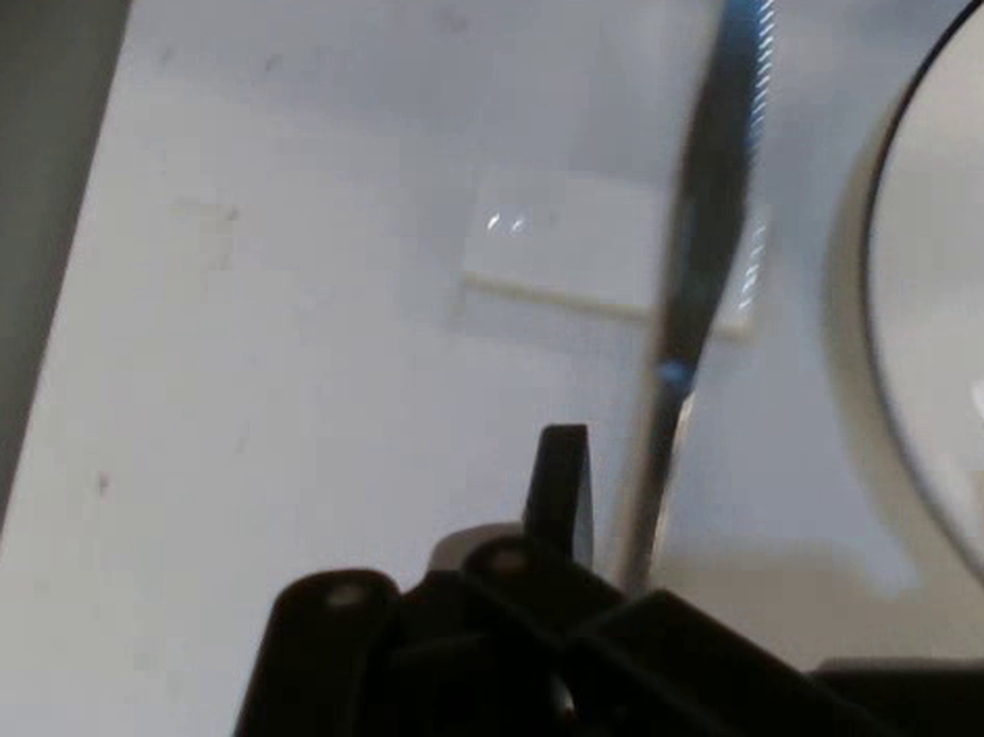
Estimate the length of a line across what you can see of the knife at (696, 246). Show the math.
Physical size ≈ 1.6 cm
Opposite edges: (667, 241), (735, 253)
Apparent size = sqrt((735 - 667)^2 + (253 - 241)^2) = 69 px
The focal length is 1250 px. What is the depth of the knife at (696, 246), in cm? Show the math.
Distance = focal length * physical size / apparent size = 1250 * 1.6 / 69 = 29.0 cm
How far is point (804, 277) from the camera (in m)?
0.301
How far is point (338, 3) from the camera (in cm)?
33.8
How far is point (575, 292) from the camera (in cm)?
29.8
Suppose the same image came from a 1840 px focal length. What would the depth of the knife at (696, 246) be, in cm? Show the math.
Distance = focal length * physical size / apparent size = 1840 * 1.6 / 69 = 42.7 cm
